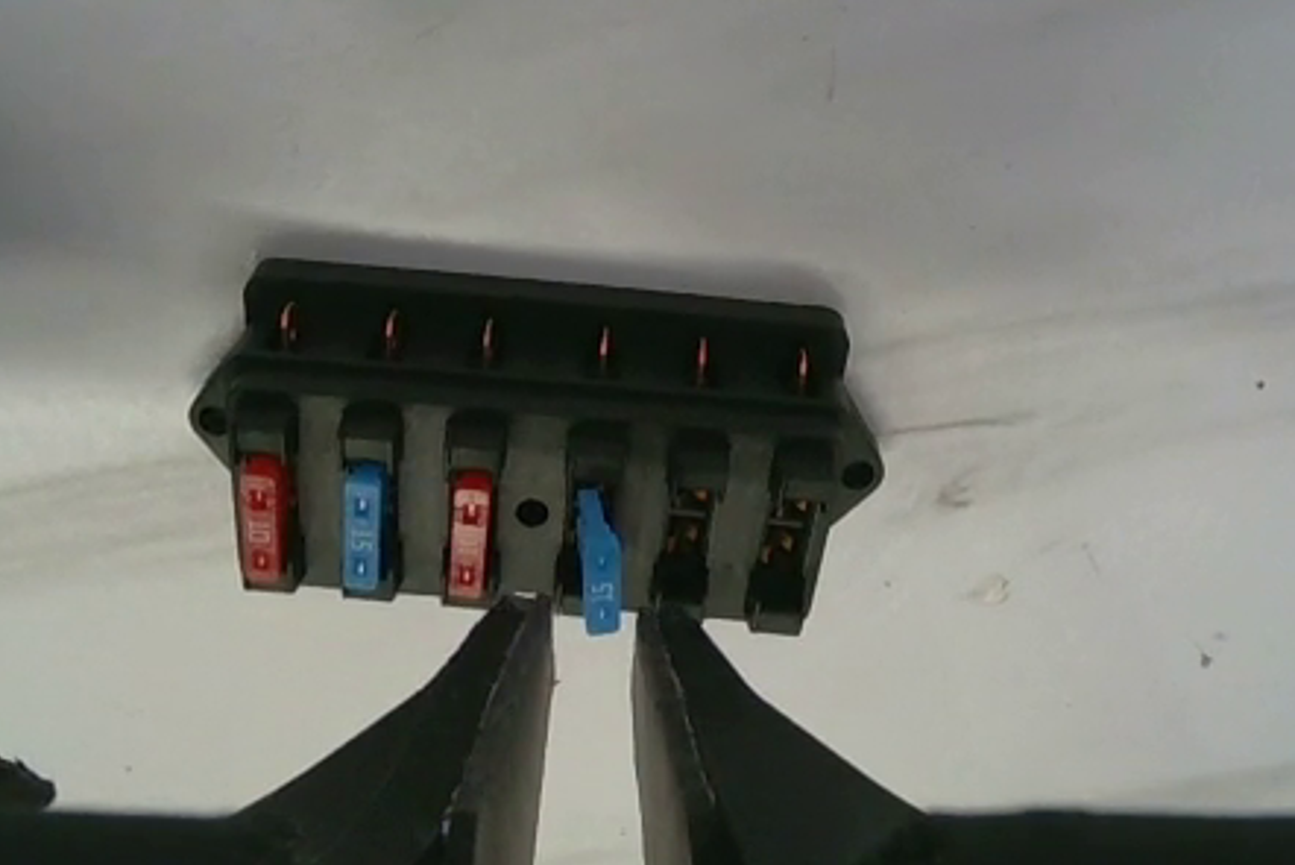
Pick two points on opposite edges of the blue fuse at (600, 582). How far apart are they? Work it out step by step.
Actual span ~ 2.0 cm
Opposite edges: (600, 494), (600, 634)
Span in pixels = 634 - 494 = 140 px
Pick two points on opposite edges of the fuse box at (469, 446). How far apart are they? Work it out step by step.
Actual span ~ 11.3 cm
Opposite edges: (191, 421), (876, 485)
Span in pixels = sqrt((876 - 191)**2 + (485 - 421)**2) = 688 px
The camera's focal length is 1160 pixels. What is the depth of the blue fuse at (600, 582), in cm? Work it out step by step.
Depth = focal length * actual span / span in pixels = 1160 * 2.0 / 140 = 16.6 cm
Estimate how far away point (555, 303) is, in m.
0.178
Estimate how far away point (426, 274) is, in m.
0.180
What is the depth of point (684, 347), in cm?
17.7
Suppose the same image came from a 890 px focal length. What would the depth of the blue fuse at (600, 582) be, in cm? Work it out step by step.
Depth = focal length * actual span / span in pixels = 890 * 2.0 / 140 = 12.7 cm
